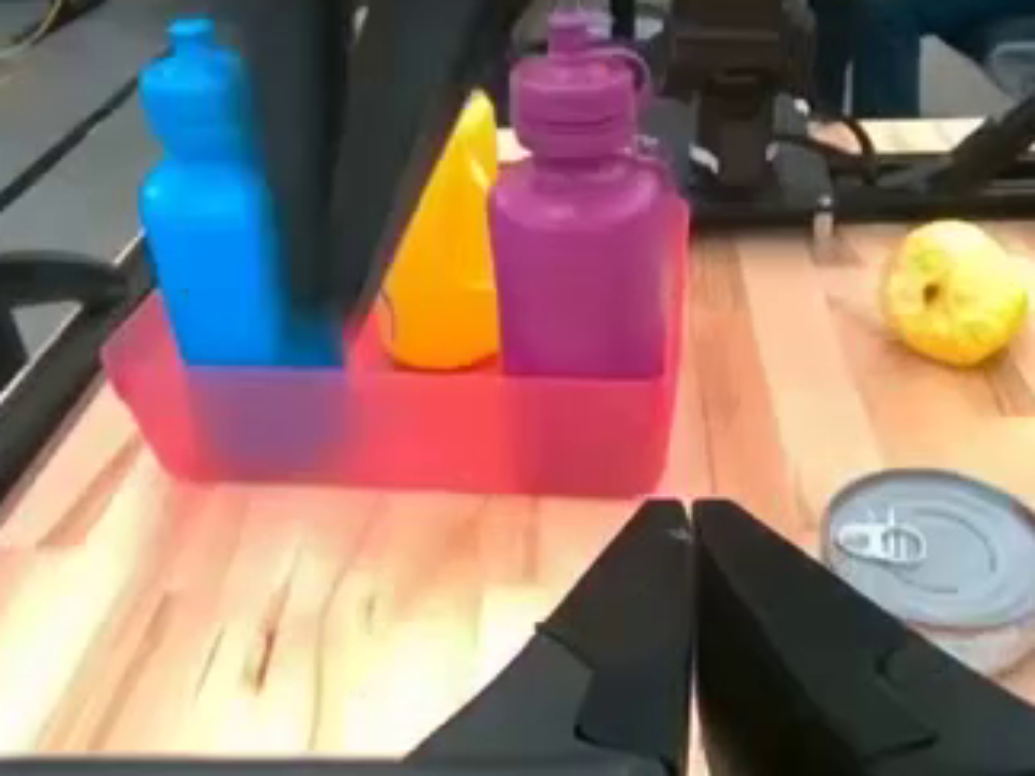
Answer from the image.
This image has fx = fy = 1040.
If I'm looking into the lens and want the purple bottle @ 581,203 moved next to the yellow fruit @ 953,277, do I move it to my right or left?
left
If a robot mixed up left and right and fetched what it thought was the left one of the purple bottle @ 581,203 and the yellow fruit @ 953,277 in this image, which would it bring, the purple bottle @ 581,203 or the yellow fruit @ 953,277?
the yellow fruit
